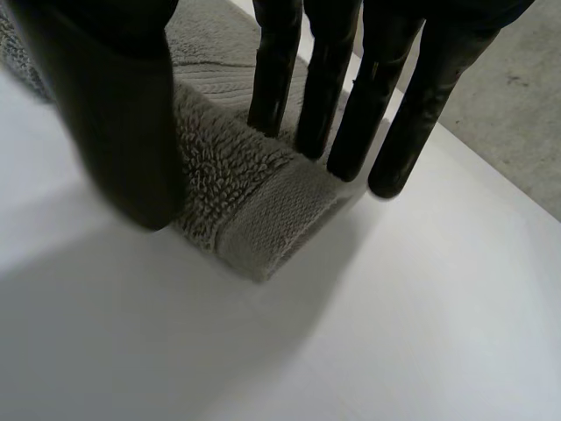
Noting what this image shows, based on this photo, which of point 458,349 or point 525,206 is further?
point 525,206

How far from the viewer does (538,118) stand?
0.492 meters

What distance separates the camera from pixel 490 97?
20.18 inches

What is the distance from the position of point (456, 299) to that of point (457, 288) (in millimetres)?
10

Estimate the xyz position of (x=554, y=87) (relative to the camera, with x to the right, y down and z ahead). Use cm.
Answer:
(38.3, -16.6, 47.3)

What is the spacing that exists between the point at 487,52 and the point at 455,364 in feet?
1.652

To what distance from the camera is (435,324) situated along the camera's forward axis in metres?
0.167

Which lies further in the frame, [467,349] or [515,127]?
[515,127]

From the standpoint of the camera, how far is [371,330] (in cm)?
14.4

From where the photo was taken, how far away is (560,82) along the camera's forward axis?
468mm

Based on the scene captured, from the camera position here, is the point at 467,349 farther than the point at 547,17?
No

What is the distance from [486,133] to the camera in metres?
0.530

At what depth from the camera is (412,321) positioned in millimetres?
159

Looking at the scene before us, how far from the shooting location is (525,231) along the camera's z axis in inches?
14.57

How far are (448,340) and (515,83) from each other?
0.485 meters

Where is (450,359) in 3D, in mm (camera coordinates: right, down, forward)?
(79, 70, 157)

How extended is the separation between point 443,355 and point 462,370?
1.1 centimetres

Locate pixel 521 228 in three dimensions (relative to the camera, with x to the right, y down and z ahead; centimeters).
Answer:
(26.4, 2.3, 37.0)

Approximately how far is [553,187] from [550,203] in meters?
0.026

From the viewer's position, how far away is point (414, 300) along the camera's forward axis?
170 millimetres

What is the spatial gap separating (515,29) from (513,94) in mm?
86
